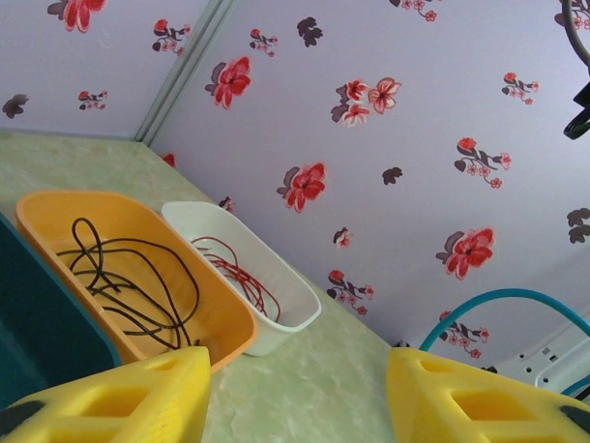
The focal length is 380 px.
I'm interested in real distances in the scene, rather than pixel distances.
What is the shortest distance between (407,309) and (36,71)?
30.76 inches

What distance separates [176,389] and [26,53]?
2.082 feet

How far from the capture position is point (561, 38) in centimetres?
66.7

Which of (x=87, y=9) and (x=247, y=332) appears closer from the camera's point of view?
(x=247, y=332)

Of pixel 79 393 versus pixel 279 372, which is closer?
pixel 79 393

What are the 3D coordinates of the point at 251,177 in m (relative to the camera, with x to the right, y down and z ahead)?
(-0.095, -0.097, 0.841)

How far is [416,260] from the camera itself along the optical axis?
78.4cm

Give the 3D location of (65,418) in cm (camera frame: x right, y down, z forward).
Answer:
(-3.7, 3.1, 6.0)

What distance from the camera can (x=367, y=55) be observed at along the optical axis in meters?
0.750

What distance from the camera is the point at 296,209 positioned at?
82.7 cm

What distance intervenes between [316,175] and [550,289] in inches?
20.12

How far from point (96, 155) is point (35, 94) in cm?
12.1

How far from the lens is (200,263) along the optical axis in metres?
0.441

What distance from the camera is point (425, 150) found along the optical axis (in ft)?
2.462

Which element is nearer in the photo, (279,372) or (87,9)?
(279,372)

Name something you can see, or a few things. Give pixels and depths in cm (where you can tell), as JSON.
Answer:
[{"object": "blue-teal cable", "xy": [512, 294]}, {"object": "white tray", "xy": [304, 291], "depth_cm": 56.8}, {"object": "orange tray", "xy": [43, 212], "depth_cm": 37.1}, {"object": "black cable", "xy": [130, 272]}, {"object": "red cable", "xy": [241, 272]}]

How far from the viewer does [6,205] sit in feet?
1.358

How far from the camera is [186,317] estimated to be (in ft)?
1.425
